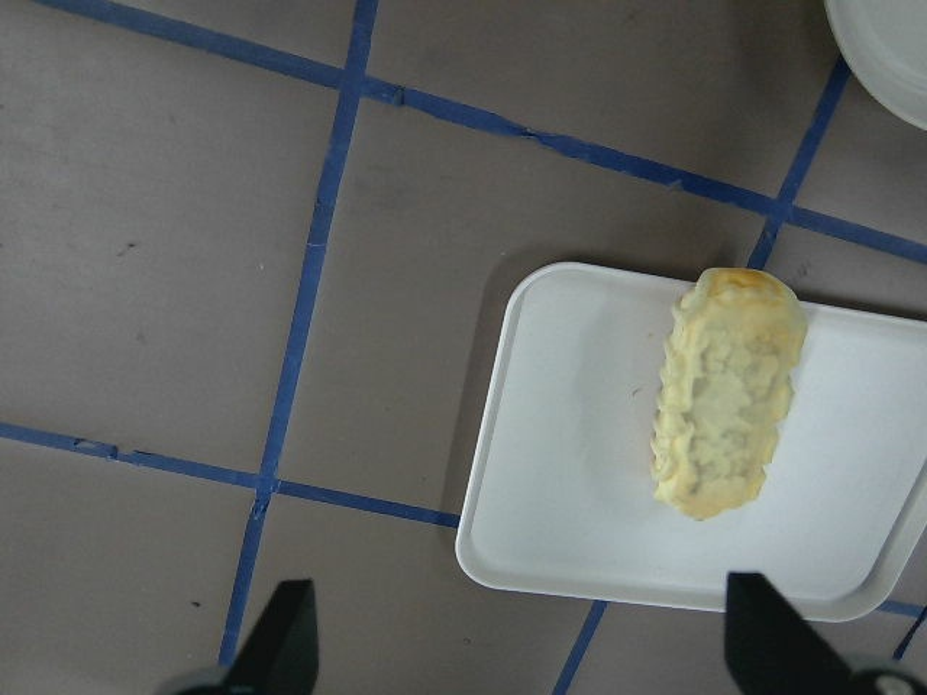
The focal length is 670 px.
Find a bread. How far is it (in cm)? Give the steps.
Position in the image: (735, 340)
Endpoints: (663, 380), (787, 408)
Apparent span = sqrt((787 - 663)**2 + (408 - 380)**2) = 127 px
True span ~ 6.6 cm
Depth = focal length * true span / apparent span = 670 * 6.6 / 127 = 34.8 cm
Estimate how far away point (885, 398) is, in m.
0.410
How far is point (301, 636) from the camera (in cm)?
13.3
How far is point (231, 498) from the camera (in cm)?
41.0
